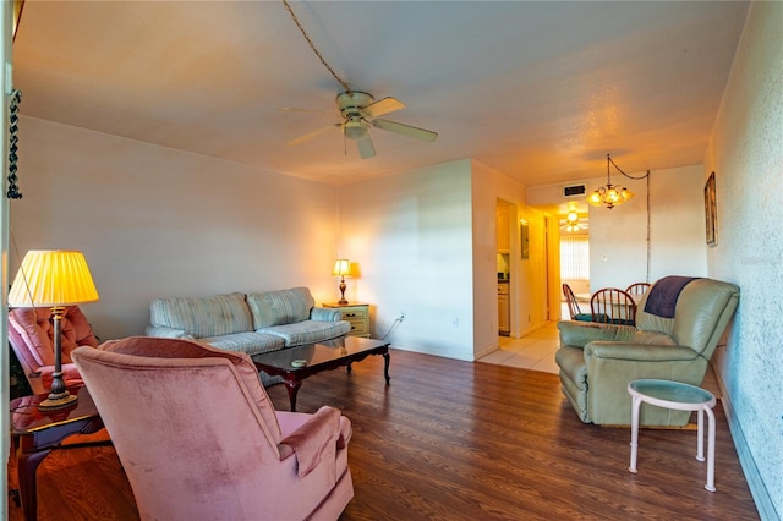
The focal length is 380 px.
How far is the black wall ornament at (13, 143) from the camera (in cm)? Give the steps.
Endpoints: (14, 88), (14, 199)
Actual span ≈ 27.5 cm
Span in the image = 199 - 88 = 111 px
Depth = focal length * actual span / span in the image = 380 * 27.5 / 111 = 94.1 cm
